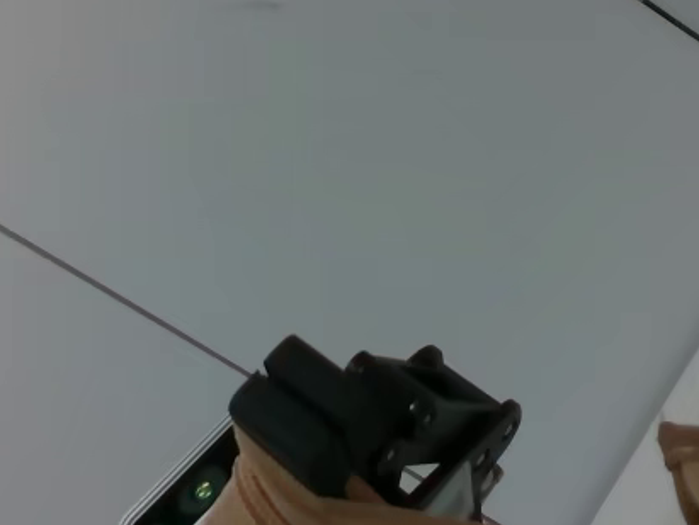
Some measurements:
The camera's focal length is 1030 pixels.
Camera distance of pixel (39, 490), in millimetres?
775 millimetres

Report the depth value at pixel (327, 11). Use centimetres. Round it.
78 centimetres

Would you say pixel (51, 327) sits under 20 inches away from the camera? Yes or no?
No

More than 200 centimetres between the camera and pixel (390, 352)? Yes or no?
No

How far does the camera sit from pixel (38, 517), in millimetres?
776 millimetres

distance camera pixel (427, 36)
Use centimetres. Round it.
79 centimetres

